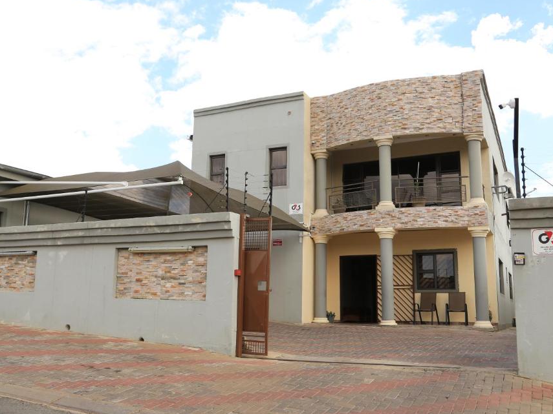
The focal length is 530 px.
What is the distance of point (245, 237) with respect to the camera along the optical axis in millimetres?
9885

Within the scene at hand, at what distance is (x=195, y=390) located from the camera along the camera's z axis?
6744mm

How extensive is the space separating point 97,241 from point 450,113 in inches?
433

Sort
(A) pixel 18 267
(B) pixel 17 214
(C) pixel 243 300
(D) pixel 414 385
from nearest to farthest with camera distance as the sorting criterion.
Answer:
(D) pixel 414 385 → (C) pixel 243 300 → (A) pixel 18 267 → (B) pixel 17 214

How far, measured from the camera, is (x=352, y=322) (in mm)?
18294

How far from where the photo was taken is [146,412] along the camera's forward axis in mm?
5788

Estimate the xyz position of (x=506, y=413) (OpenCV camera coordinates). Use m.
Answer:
(2.58, 2.31, 5.94)

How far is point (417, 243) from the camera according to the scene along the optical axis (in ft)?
59.3

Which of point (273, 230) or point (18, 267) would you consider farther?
point (273, 230)

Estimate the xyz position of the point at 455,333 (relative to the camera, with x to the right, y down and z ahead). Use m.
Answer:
(4.72, 3.35, 14.06)

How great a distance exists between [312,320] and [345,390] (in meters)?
10.7

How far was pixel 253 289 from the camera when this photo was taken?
31.2 feet

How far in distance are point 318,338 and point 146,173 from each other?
18.6 feet

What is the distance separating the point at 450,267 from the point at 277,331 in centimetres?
681

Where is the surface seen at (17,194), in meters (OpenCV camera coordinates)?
(-7.01, -0.35, 14.41)

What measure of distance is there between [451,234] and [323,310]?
4981 mm

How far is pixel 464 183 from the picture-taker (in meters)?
18.0

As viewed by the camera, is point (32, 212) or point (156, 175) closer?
point (156, 175)

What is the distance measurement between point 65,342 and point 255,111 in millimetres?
11183

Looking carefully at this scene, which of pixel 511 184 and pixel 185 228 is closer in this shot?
pixel 185 228

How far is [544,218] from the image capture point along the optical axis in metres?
7.55

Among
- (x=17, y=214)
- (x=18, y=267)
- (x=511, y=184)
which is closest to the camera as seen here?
(x=18, y=267)

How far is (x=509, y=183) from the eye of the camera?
731 inches
